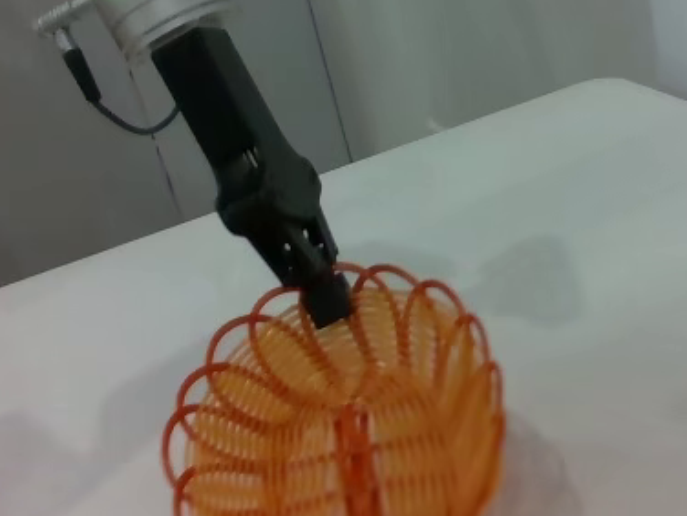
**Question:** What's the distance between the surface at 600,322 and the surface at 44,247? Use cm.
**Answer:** roughly 179.7 cm

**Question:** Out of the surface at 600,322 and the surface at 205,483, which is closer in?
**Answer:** the surface at 205,483

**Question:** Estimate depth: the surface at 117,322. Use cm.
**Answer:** roughly 71.7 cm

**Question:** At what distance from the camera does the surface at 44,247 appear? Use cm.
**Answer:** roughly 223.6 cm

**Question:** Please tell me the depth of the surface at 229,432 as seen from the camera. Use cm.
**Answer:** roughly 47.4 cm

